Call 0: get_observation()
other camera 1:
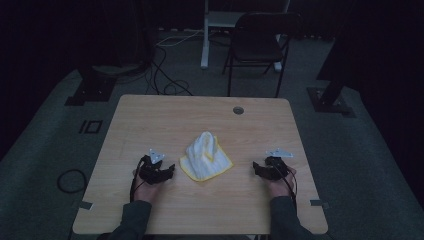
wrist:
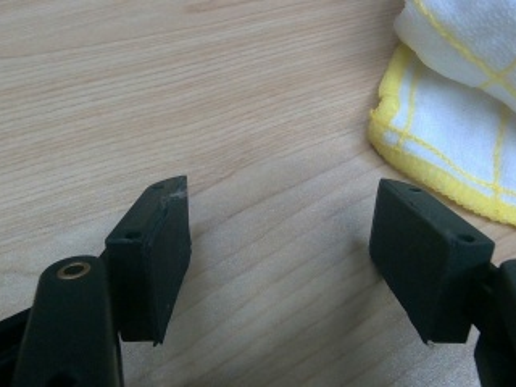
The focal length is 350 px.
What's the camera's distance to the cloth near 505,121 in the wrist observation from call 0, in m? 0.134 m.
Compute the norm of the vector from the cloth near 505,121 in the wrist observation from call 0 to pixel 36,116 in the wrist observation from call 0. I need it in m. 0.178 m.
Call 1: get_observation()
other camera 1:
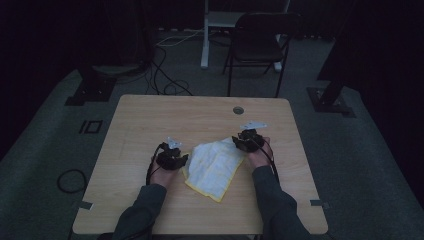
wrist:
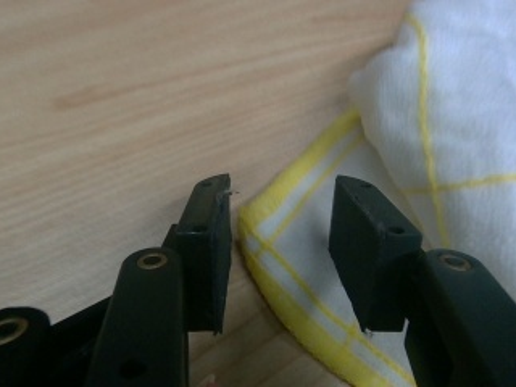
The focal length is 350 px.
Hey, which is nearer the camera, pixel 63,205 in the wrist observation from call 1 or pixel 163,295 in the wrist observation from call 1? Pixel 163,295 in the wrist observation from call 1.
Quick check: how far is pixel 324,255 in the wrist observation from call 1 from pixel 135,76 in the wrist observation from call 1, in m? 0.102 m.
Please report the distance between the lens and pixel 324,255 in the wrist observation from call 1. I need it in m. 0.111 m.
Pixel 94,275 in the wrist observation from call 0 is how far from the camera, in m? 0.063 m.
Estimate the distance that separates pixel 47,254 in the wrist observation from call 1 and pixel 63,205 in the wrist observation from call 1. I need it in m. 0.017 m.
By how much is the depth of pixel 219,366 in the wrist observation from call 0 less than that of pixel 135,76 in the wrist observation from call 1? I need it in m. 0.049 m.
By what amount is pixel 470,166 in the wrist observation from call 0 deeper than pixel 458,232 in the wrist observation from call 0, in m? 0.053 m.
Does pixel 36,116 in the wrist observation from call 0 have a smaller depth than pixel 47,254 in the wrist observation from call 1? No.
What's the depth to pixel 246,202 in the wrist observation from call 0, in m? 0.115 m.
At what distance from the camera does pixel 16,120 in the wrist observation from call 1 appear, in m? 0.127 m.
